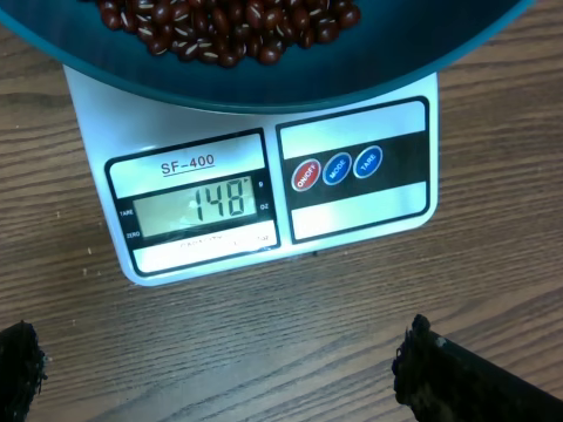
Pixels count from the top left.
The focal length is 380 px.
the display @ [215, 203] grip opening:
0.7in
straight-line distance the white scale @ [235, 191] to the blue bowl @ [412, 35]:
3.6in
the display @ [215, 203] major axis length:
2.0in
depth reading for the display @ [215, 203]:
6.7in
